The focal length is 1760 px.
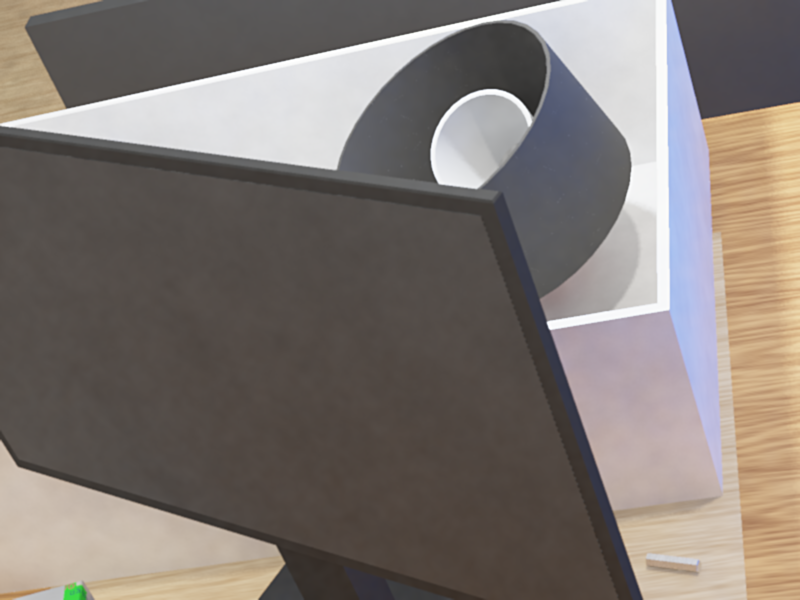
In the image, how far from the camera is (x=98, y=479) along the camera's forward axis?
46.11 inches

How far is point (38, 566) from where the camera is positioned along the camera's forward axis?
4.317ft

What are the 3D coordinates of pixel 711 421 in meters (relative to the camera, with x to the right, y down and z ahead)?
(0.212, 0.083, 1.196)

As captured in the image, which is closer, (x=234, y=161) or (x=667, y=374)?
(x=234, y=161)

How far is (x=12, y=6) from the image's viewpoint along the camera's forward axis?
14.359 ft

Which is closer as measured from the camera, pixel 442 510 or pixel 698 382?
pixel 442 510

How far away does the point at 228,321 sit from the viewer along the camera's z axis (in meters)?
0.937

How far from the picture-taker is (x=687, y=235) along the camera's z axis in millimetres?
1244

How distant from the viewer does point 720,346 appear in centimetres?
130.1

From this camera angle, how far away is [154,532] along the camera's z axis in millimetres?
1276

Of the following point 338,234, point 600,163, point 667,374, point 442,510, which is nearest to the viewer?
point 338,234

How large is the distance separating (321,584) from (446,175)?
0.360m

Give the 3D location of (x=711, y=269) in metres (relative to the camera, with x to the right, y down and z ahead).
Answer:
(0.240, -0.023, 1.356)

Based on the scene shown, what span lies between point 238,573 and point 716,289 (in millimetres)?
421

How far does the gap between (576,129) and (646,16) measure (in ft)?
0.597

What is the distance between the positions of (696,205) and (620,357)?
0.254m

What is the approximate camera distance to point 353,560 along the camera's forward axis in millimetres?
1048

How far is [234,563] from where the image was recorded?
128.7cm

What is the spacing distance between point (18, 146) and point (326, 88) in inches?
22.64

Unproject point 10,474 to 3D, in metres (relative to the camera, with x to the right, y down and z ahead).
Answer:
(-0.277, 0.124, 1.252)

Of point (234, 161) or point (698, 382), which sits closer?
point (234, 161)

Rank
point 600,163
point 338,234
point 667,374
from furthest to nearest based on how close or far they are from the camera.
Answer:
point 600,163 → point 667,374 → point 338,234

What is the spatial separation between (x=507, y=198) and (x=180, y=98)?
15.16 inches
